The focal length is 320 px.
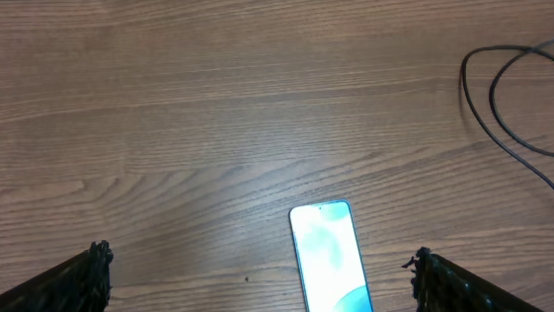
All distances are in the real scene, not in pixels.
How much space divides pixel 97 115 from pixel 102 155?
0.174 ft

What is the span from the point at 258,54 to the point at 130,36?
0.173 metres

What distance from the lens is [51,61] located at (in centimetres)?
39.6

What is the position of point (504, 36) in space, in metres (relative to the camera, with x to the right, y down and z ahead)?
(0.361, -0.191, 0.518)

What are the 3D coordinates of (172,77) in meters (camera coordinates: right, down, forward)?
(-0.138, -0.103, 0.415)

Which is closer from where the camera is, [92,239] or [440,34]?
[92,239]

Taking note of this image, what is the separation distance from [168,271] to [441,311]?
1.073 feet

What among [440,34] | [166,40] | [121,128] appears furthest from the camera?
[440,34]

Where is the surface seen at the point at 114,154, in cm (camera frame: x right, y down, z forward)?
(-19.6, -0.2, 37.8)

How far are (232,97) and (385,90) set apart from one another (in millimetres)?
216

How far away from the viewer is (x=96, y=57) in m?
0.406

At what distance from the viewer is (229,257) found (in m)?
0.368

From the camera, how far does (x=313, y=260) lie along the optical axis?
375mm

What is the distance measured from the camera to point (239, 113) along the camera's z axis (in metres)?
0.417

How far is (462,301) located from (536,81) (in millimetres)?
575

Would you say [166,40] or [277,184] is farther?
[166,40]

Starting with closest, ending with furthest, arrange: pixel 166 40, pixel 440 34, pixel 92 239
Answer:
pixel 92 239, pixel 166 40, pixel 440 34

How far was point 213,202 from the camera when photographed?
38.2 cm

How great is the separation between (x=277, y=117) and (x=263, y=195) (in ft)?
0.347

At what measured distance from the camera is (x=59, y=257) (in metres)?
0.340

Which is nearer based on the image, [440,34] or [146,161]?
[146,161]

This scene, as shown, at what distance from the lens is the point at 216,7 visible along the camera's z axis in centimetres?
45.3

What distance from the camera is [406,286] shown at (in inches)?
15.43
